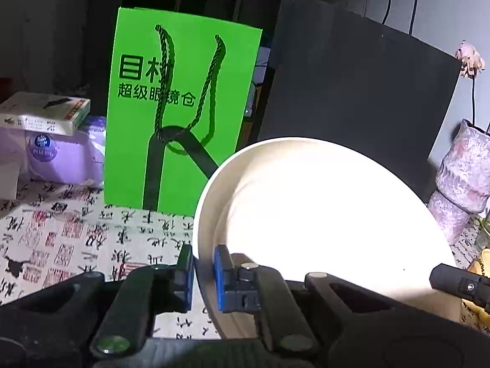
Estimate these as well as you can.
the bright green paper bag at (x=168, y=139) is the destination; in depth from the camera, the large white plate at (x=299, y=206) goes farther
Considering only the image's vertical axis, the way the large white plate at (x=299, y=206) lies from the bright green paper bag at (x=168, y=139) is down.
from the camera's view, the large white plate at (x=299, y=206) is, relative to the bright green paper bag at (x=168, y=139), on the right.
